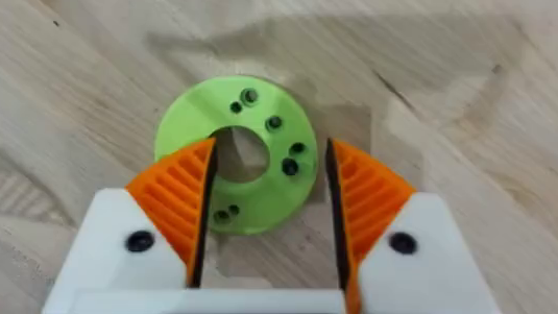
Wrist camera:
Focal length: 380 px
[request] Depth estimate for point (554,155), please. I need it in cm. No need to be exact. Just the number.
[reply] 23
[request] Guess how far point (494,172) is from the lens. I need it in cm. No need to be exact. Just the number.
[reply] 23
[request] What's the distance from my viewpoint to point (370,109) in cm? No need to be exact. Just the number.
[reply] 22
[request] the depth at point (419,37) in cm? No need to be exact. Just the number.
[reply] 22
[request] How far do you reckon point (484,46) is from point (370,109) in cm? No need to be exact. Just the number.
[reply] 7
